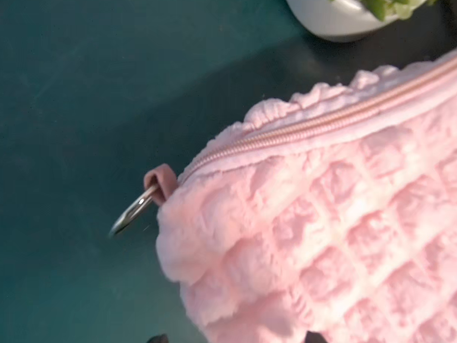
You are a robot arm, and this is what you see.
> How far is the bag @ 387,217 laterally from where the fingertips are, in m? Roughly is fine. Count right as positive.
+0.07
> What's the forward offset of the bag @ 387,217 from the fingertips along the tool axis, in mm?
33
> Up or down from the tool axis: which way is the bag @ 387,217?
up
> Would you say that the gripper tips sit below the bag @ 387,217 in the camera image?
yes
